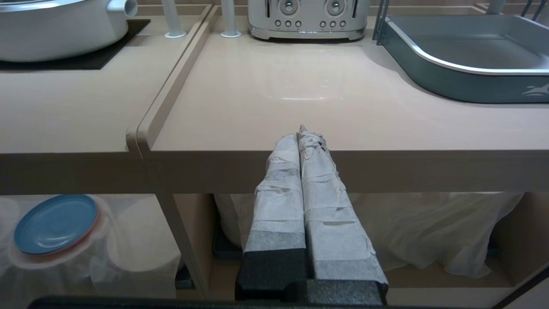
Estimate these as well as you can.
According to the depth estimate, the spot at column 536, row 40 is 620 mm from the camera.
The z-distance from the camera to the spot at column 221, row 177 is 416 mm.
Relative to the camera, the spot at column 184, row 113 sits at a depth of 448 mm.
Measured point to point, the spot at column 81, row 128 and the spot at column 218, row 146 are 221 mm apart.
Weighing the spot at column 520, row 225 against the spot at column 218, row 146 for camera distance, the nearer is the spot at column 218, row 146.
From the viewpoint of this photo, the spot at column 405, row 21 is 682 mm away.
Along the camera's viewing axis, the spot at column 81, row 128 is 417 mm out.
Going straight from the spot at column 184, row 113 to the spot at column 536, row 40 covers 790 mm.
